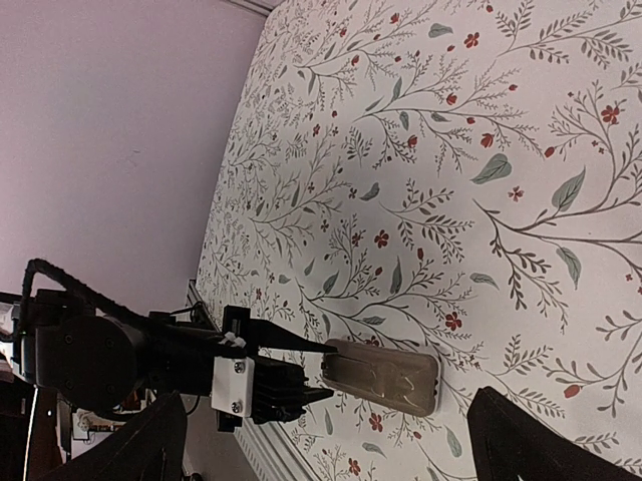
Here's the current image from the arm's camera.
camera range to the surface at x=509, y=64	21.5 cm
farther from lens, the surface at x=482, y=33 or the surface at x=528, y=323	the surface at x=482, y=33
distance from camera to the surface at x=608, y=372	13.8 cm
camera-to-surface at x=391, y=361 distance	25.3 cm
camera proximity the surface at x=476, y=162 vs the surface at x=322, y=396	the surface at x=476, y=162
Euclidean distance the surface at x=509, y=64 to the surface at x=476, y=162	8.6 cm
